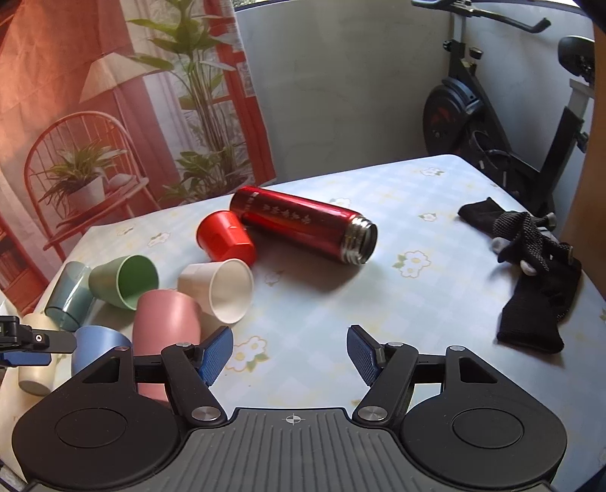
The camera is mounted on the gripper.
- Can I get the width of the glossy red metal flask seen at (335, 231)?
a) 5 cm
b) 11 cm
- a) 5 cm
- Can I get the width of the white cup seen at (222, 286)?
a) 61 cm
b) 31 cm
c) 8 cm
d) 16 cm
- c) 8 cm
- What depth would a depth sensor at the camera report for the exercise bike seen at (461, 123)?
a) 55 cm
b) 122 cm
c) 182 cm
d) 82 cm
- d) 82 cm
- Say the depth of the white cup seen at (222, 286).
a) 28 cm
b) 51 cm
- a) 28 cm
- How far is the glossy red metal flask seen at (335, 231) from the white cup seen at (222, 286)?
a) 13 cm
b) 20 cm
- a) 13 cm
